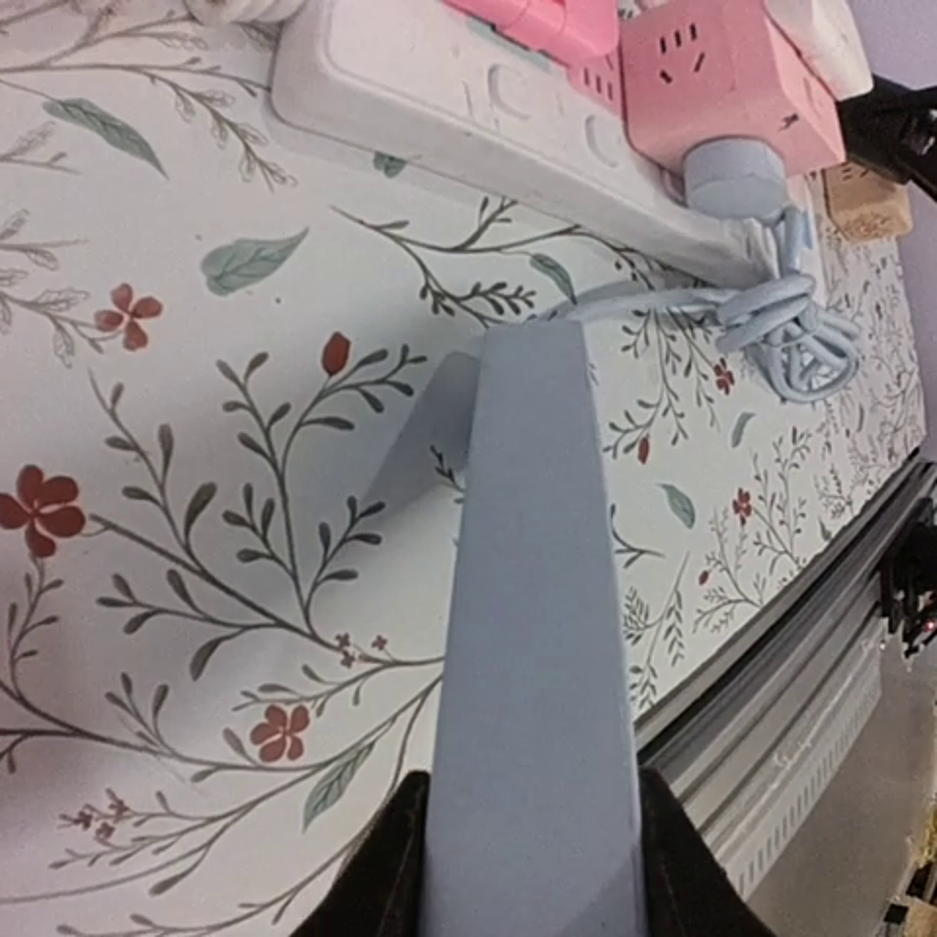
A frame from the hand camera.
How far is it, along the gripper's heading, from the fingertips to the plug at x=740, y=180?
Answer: Approximately 0.162 m
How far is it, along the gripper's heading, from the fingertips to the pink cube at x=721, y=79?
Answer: Approximately 0.163 m
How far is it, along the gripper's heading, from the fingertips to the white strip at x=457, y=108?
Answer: Approximately 0.118 m
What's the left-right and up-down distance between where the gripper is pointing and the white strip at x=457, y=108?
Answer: Left by 0.019 m, up by 0.104 m
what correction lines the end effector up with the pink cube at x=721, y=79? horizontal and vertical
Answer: Right by 0.063 m, up by 0.121 m
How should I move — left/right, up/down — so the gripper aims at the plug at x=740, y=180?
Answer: Right by 0.070 m, up by 0.087 m
